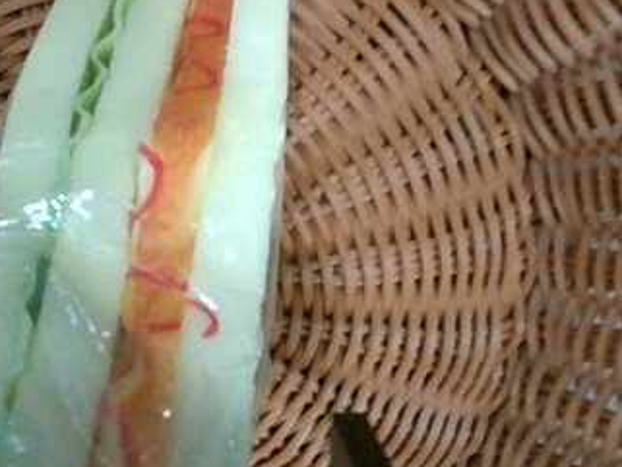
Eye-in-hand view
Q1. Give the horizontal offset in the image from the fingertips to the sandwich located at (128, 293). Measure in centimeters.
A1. left: 0.4

